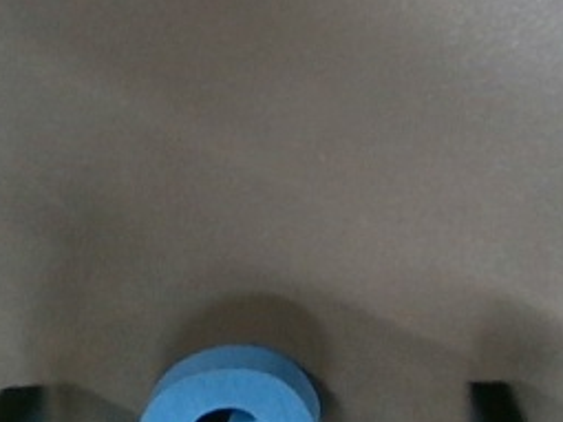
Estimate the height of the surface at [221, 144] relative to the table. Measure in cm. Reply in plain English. The surface at [221, 144] is 0.0 cm above the table.
